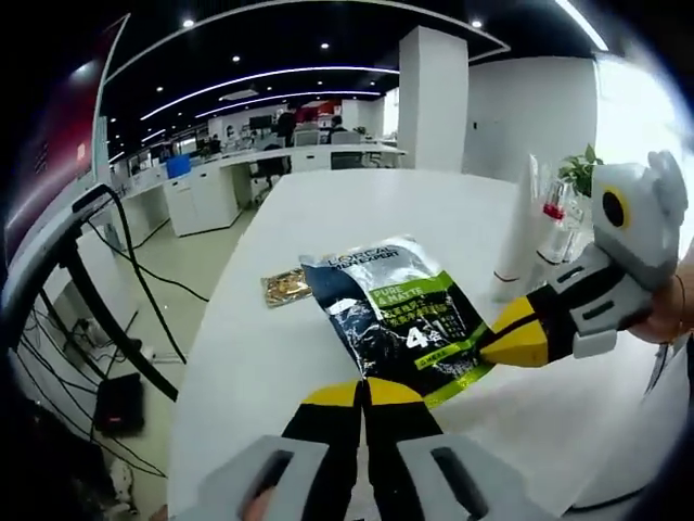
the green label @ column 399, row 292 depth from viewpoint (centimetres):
16.8
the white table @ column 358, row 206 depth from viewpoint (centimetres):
51.7
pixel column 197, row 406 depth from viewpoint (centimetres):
13.7
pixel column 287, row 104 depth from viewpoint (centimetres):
420.6
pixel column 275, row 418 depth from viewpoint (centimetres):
14.2
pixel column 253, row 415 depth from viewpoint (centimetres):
14.2
